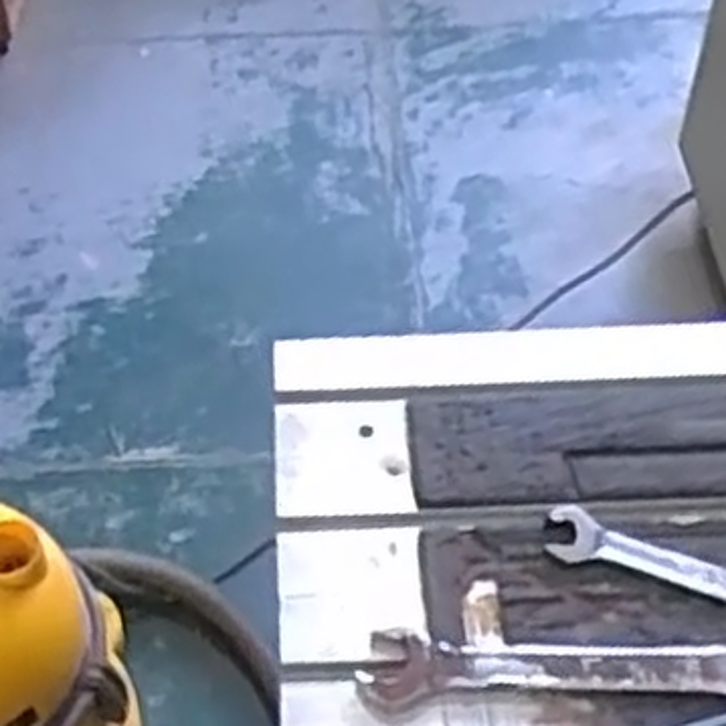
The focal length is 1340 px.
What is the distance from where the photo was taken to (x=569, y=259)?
2.043m

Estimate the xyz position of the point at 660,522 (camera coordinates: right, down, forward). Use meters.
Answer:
(0.184, 0.099, 0.847)

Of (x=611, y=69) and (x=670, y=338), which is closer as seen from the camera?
(x=670, y=338)

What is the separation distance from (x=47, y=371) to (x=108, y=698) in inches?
26.88

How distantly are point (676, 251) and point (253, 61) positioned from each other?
815mm

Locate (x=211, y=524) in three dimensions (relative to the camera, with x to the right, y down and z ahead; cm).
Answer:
(-19.9, 21.1, 175.9)

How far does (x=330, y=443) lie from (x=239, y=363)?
42.49 inches

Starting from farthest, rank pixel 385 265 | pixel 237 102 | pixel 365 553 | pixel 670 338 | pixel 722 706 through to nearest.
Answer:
1. pixel 237 102
2. pixel 385 265
3. pixel 670 338
4. pixel 365 553
5. pixel 722 706

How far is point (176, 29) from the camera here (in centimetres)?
247.4

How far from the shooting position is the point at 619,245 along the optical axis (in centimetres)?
203.1

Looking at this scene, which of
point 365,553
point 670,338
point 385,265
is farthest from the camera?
point 385,265

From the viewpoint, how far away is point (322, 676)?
0.781 meters

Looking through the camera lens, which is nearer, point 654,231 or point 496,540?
point 496,540

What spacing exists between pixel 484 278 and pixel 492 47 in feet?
1.853

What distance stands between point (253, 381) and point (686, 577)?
3.805ft

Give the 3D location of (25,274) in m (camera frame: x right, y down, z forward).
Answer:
(-0.512, -0.135, 2.011)

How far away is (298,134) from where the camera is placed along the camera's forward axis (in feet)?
7.397

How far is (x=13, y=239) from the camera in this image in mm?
2047

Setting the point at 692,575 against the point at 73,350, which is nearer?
the point at 692,575

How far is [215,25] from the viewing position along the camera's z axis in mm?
2455

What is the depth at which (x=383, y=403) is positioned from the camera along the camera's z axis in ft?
2.972

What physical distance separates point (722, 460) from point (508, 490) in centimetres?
14.0

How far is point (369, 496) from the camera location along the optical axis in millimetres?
860
